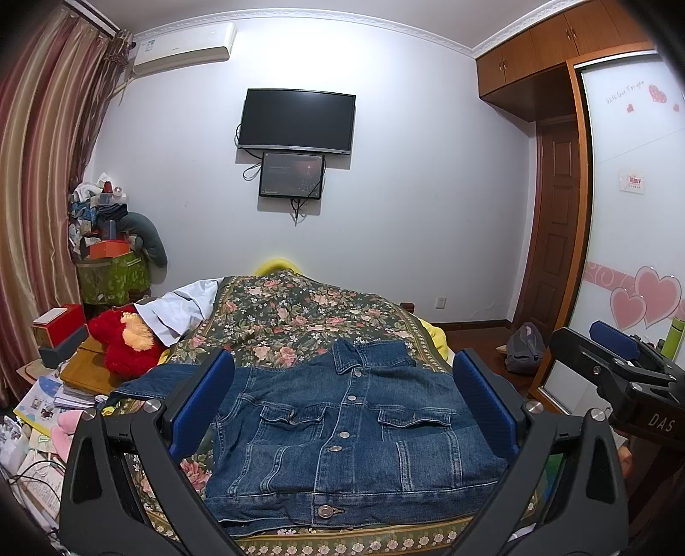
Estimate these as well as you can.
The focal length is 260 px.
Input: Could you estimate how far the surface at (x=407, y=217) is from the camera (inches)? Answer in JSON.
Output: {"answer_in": 72.5}
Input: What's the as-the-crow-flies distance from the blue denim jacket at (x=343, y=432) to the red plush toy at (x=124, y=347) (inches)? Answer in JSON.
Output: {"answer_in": 23.8}
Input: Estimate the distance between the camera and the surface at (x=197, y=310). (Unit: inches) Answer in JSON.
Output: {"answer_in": 32.0}
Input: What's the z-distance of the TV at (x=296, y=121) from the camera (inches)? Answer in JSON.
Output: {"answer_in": 58.1}
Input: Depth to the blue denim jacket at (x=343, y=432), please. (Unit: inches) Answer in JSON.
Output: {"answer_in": 15.0}
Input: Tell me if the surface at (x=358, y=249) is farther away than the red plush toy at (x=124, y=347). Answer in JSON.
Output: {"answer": true}
